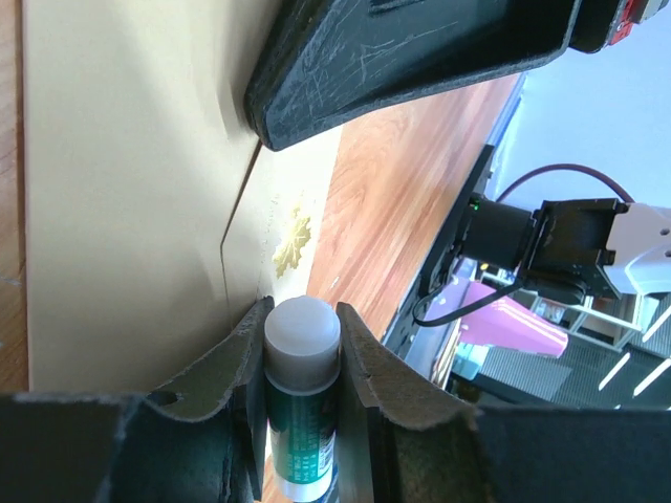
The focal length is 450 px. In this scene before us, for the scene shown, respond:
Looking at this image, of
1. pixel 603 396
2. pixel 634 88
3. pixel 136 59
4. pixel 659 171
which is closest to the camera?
pixel 136 59

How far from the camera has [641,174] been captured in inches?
26.96

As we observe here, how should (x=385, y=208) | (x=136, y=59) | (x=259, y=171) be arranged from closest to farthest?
(x=136, y=59) < (x=259, y=171) < (x=385, y=208)

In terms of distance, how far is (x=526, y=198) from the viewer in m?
0.741

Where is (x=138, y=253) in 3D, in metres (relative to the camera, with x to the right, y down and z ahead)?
(-0.041, 0.000, 0.092)

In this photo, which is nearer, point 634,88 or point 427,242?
point 427,242

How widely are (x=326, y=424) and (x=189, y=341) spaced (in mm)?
43

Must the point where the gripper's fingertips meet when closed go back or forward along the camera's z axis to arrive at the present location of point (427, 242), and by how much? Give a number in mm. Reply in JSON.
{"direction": "forward", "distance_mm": 233}

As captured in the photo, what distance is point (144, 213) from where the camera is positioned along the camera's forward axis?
0.090 m

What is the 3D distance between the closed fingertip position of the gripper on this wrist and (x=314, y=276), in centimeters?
3.7

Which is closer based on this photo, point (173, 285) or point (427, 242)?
point (173, 285)

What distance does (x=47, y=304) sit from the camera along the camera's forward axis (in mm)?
76

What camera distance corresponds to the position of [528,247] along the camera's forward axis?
43.2 centimetres

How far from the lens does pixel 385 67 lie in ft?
0.358

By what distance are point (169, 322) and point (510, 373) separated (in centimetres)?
464.3

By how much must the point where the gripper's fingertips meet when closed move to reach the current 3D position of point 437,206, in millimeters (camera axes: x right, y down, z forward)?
(94, -55, 228)

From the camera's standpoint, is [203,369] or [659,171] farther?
[659,171]

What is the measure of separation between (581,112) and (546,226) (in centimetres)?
33.2

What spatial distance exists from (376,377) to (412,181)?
204 millimetres

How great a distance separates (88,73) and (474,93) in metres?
0.338

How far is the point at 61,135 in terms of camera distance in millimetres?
69

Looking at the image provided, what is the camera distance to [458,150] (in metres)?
0.377

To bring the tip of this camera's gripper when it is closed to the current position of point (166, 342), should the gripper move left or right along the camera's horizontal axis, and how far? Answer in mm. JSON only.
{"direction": "left", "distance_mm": 31}

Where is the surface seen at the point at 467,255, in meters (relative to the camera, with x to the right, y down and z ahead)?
(0.131, 0.004, 0.464)

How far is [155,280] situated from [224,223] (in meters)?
0.025

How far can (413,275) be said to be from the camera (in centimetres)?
37.7

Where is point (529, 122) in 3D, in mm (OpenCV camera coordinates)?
(294, -196, 705)
